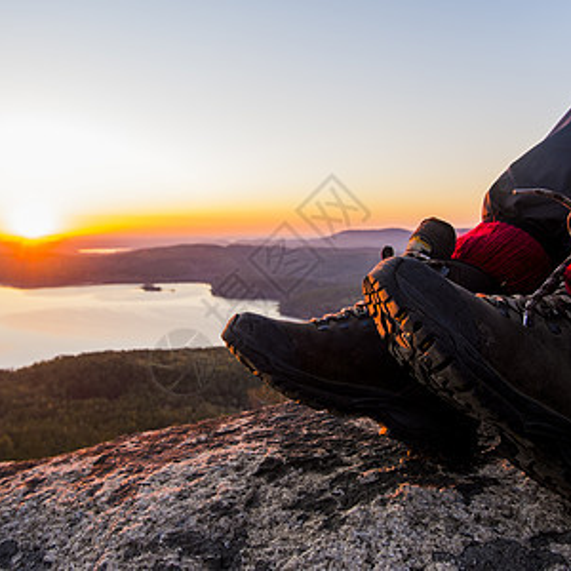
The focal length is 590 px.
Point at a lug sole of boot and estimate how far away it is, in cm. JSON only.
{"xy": [493, 396], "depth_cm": 43.0}
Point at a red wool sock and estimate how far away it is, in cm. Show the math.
Location: (505, 255)
Endpoints: (461, 236), (547, 275)
Span in pixels = √((547 − 461)² + (275 − 236)²) = 94 px
True span ≈ 9.6 cm
Depth = focal length × true span ÷ span in pixels = 590 × 9.6 ÷ 94 = 60.3 cm
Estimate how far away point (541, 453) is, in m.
0.432
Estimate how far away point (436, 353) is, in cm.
42.3
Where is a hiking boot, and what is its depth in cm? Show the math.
Location: (362, 360)
Endpoints: (225, 343), (474, 423)
Span in pixels = √((474 − 225)² + (423 − 343)²) = 262 px
True span ≈ 24.5 cm
Depth = focal length × true span ÷ span in pixels = 590 × 24.5 ÷ 262 = 55.2 cm
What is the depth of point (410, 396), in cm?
54.3
